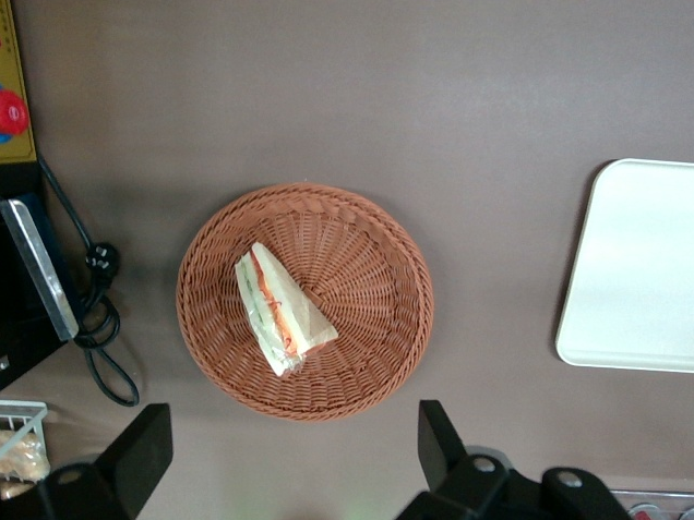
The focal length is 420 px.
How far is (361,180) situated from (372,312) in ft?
0.528

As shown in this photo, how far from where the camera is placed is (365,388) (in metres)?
0.527

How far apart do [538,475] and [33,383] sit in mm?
731

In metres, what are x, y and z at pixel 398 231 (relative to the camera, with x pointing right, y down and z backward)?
(0.055, -0.030, -0.452)

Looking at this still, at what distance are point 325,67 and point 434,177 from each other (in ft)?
0.563

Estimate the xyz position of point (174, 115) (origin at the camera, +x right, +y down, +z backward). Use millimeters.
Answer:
(-194, -163, -476)

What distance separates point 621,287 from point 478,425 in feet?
0.864

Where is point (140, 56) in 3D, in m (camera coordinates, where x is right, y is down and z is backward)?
(-0.223, -0.221, -0.460)

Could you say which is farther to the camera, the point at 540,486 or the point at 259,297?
the point at 259,297

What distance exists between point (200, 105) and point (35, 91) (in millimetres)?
181

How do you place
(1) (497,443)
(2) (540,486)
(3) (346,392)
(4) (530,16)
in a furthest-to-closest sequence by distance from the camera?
(1) (497,443) → (3) (346,392) → (4) (530,16) → (2) (540,486)

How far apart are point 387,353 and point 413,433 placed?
0.151 metres

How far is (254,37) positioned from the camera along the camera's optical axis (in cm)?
45.3

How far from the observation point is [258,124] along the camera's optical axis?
478 millimetres

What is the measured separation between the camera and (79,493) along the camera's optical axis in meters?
0.091

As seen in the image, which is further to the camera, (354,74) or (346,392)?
(346,392)

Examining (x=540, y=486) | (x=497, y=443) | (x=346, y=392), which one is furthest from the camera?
(x=497, y=443)

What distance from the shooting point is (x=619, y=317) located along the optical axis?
537mm

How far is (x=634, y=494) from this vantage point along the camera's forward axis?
2.022 ft

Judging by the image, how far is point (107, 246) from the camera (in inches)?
19.79

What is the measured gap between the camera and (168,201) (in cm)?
50.4

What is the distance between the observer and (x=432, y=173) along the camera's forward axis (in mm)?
491

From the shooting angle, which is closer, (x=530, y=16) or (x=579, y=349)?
(x=530, y=16)
